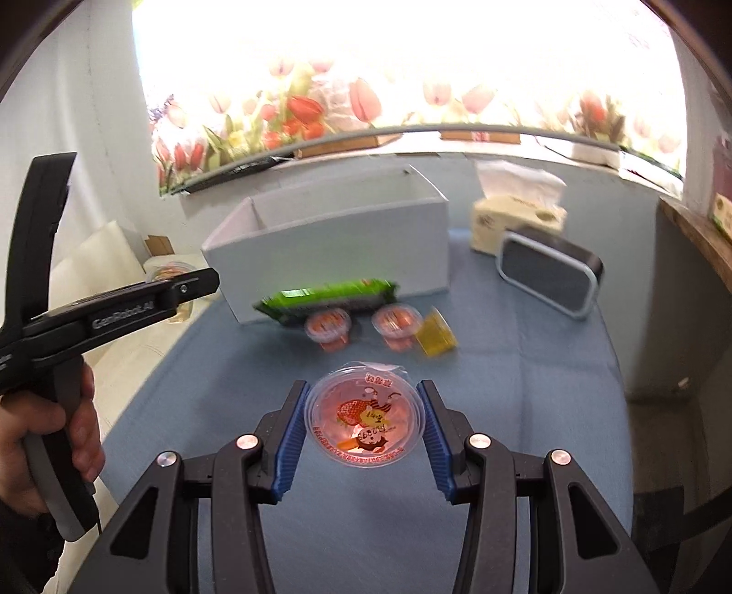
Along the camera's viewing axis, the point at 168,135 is 22.0 in out.
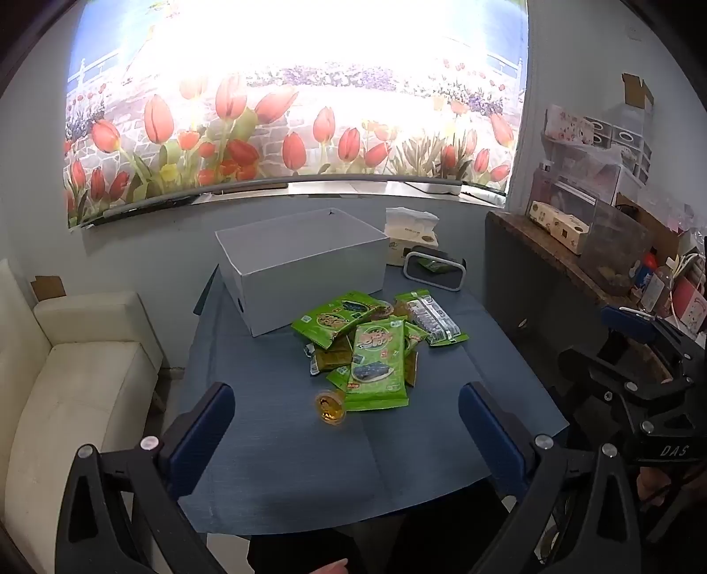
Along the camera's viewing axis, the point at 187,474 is 2.4 in out.
